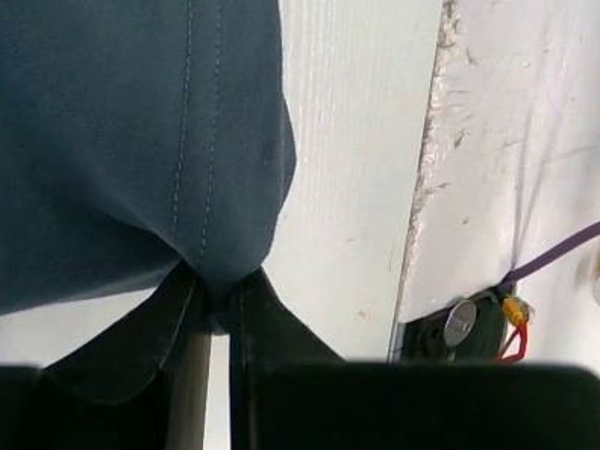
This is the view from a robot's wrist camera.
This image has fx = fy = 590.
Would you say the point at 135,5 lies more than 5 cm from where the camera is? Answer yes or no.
yes
